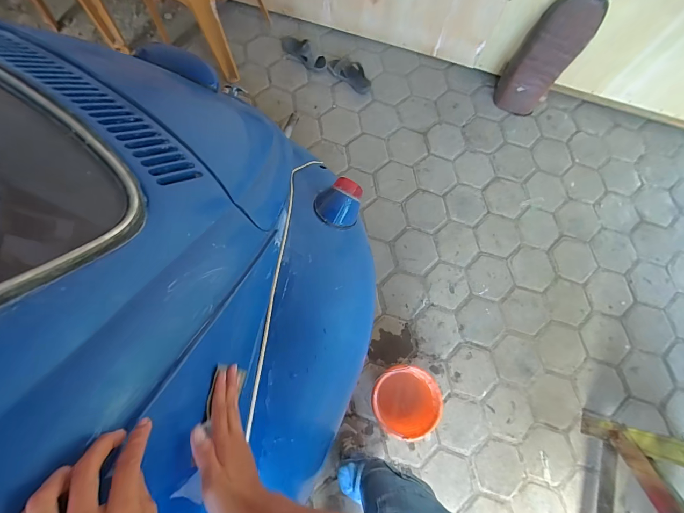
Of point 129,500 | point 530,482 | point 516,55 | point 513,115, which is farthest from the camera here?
point 513,115

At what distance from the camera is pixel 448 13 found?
4.772ft

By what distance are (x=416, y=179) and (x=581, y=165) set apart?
794 mm

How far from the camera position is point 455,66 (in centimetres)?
167.9

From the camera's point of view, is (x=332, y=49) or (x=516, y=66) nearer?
(x=516, y=66)

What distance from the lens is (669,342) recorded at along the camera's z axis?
135.6cm

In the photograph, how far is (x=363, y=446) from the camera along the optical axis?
1220mm

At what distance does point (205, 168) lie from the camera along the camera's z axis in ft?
1.821

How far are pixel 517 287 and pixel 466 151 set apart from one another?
69.0 centimetres

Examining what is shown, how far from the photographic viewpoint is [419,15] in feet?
4.901

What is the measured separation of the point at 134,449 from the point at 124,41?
1.959m

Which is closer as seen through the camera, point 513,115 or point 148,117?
point 148,117

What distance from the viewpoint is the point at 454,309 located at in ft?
4.659

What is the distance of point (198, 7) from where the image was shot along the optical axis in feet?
4.100

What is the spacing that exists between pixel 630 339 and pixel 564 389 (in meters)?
0.349

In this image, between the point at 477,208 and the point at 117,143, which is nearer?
the point at 117,143

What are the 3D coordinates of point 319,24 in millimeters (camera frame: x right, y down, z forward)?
(-116, -1191, 1662)

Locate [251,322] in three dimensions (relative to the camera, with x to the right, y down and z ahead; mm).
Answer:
(-150, 108, 546)

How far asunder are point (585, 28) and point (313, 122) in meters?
1.156

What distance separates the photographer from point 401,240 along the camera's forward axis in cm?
146.4

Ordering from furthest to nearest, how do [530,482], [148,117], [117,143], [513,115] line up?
1. [513,115]
2. [530,482]
3. [148,117]
4. [117,143]

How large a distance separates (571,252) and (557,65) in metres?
0.817

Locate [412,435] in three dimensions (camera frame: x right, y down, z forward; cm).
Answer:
(24.4, 62.1, 114.9)
